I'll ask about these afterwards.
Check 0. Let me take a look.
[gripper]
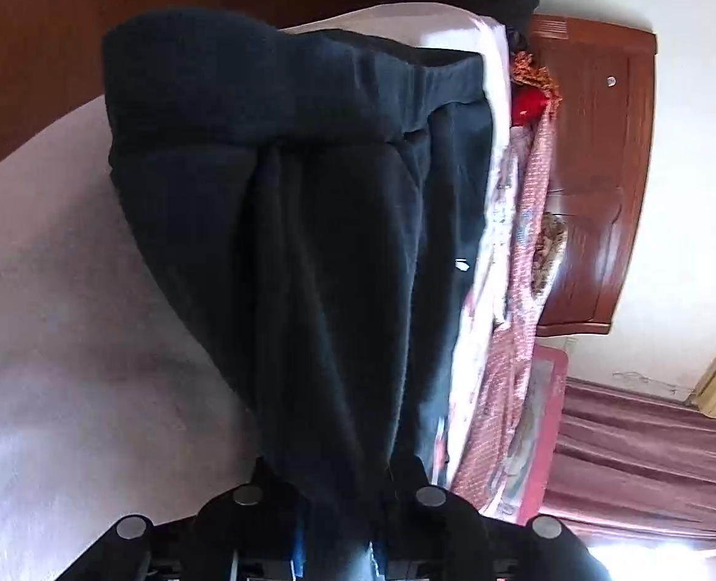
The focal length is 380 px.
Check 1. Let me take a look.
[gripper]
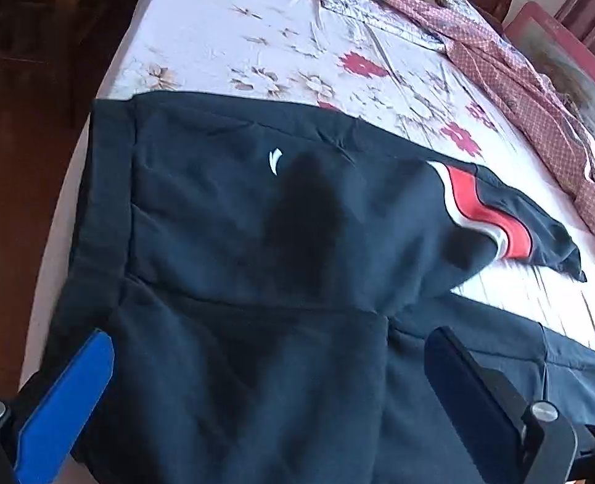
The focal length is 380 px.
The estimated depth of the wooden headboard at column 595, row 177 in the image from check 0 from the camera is 145.9 centimetres.
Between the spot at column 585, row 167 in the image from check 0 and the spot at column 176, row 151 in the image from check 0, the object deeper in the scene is the spot at column 585, row 167 in the image from check 0.
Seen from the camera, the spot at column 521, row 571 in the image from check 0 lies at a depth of 5.8 centimetres.
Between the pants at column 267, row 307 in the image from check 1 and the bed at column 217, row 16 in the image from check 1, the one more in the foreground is the pants.
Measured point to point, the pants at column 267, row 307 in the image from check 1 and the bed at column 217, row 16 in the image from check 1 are 52.3 centimetres apart.
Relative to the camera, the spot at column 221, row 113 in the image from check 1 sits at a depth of 33.9 centimetres.
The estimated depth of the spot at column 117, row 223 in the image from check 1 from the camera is 23.0 centimetres.
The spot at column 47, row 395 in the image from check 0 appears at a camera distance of 6.1 centimetres.
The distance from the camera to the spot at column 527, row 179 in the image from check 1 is 71.9 centimetres.
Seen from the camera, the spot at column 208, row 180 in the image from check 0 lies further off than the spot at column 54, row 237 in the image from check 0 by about 2.5 centimetres.
